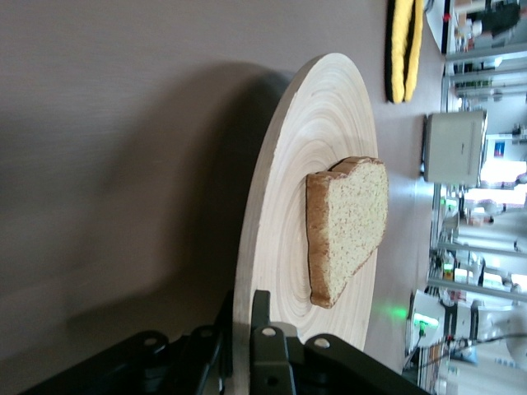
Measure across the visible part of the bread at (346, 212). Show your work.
Physical size ≈ 10.7 cm
Opposite edges: (346, 158), (348, 281)
Size in the image = √((348 - 346)² + (281 - 158)²) = 123 px
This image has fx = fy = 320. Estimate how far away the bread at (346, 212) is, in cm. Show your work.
Depth = focal length × physical size / size in the image = 320 × 10.7 / 123 = 27.8 cm
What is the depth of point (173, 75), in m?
0.16
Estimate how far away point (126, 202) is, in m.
0.14
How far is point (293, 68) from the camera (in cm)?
26.6
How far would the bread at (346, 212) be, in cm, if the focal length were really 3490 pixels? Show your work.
Depth = focal length × physical size / size in the image = 3490 × 10.7 / 123 = 303.6 cm
